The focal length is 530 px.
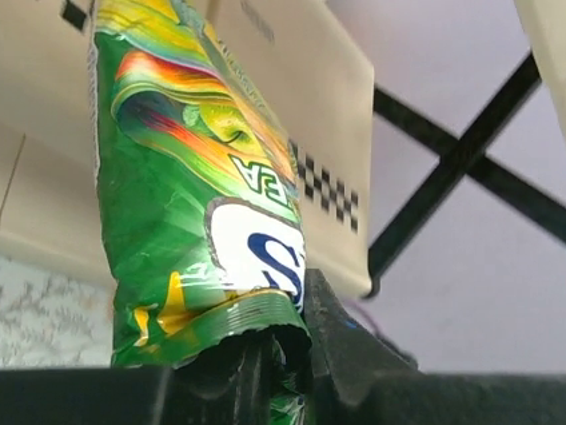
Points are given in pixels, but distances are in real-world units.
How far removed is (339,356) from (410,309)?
2.434 feet

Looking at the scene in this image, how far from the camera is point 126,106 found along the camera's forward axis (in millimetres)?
117

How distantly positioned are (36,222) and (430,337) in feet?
1.873

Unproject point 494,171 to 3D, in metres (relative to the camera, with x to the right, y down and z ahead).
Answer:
(0.182, -0.035, 0.446)

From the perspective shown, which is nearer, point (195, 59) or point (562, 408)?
point (562, 408)

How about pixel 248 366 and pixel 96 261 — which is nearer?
pixel 248 366

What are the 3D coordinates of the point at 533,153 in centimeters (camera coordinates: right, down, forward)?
(34.2, -8.1, 70.5)

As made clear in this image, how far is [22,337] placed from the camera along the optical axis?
0.432m

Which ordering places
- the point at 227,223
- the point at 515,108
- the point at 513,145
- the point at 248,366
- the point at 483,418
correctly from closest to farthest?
the point at 483,418 < the point at 248,366 < the point at 227,223 < the point at 515,108 < the point at 513,145

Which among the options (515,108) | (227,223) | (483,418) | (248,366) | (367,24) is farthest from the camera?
(367,24)

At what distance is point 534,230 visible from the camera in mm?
700

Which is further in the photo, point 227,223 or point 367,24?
point 367,24

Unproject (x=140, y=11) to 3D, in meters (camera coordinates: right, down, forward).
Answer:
(-0.035, -0.050, 0.131)

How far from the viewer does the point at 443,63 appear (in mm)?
779

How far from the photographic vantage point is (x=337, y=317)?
103 mm

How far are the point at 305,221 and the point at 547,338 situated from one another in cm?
47.5

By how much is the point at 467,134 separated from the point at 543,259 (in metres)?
0.323

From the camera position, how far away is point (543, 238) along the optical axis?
69.3 cm

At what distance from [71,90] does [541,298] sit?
65.7 cm

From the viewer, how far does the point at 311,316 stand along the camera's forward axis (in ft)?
0.345

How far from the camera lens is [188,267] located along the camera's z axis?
0.102 m

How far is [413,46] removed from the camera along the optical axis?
0.808m

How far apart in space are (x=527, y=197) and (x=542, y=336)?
356 mm
